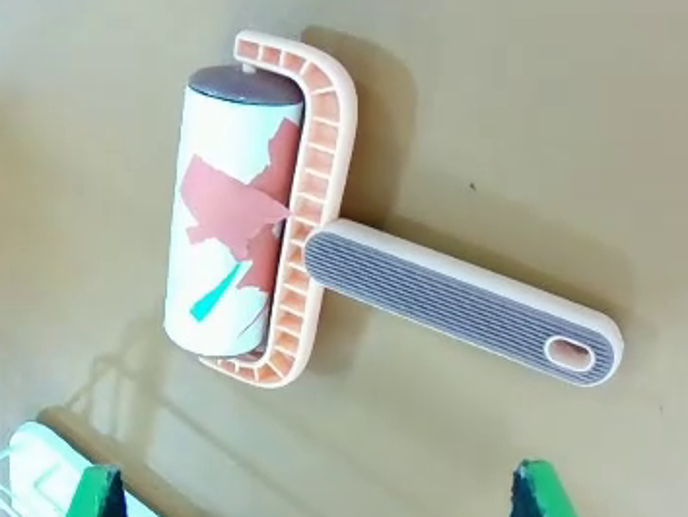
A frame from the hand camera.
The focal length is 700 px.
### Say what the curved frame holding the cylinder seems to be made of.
Plastic

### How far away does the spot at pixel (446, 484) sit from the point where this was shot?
29.1 cm.

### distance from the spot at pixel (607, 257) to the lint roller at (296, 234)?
10.8 cm.

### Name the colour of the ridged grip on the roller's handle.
The ridged grip is grey.

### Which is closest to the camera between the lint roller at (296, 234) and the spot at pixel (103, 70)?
The lint roller at (296, 234).

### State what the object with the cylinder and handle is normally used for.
Removing lint and hair

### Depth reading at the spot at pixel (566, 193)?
22.6 cm.

